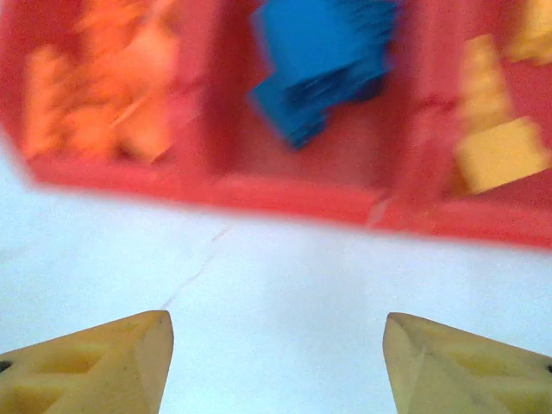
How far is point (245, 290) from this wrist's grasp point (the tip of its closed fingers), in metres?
0.139

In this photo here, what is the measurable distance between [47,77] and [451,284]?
284mm

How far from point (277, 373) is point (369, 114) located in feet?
0.596

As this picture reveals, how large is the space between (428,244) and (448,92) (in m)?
0.103

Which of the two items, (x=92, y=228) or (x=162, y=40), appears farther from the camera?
(x=92, y=228)

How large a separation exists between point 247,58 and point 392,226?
14.8 cm

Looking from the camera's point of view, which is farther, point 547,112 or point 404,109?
point 547,112

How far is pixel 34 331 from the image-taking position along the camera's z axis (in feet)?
0.810

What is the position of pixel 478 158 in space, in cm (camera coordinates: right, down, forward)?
(11.1, -2.7, 18.3)

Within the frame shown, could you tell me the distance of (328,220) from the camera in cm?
19.7

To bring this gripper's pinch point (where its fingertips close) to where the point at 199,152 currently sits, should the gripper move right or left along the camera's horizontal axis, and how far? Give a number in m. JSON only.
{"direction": "left", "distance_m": 0.041}

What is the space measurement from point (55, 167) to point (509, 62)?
0.985 ft

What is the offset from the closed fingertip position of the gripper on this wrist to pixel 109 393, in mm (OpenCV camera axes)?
(-32, 1, -32)

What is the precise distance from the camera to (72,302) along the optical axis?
0.806 ft

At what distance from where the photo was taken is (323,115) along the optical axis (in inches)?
8.16

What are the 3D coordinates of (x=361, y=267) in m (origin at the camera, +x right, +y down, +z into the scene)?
(0.057, 0.040, 0.221)

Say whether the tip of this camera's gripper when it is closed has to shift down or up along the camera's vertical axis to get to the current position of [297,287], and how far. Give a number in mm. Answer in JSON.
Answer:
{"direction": "down", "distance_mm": 20}

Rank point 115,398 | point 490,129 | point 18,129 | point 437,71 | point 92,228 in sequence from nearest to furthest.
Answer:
point 115,398
point 437,71
point 490,129
point 18,129
point 92,228

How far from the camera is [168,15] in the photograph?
22.0cm

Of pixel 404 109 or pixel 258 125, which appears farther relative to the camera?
pixel 258 125

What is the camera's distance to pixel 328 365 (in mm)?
216

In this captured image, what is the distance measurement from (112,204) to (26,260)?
0.081m

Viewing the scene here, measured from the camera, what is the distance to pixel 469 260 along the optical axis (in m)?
0.212

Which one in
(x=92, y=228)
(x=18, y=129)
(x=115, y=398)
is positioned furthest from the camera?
(x=92, y=228)

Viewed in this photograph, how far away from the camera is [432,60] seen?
0.152 meters

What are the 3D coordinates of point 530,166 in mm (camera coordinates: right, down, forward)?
(137, -21, 179)

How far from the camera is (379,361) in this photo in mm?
212
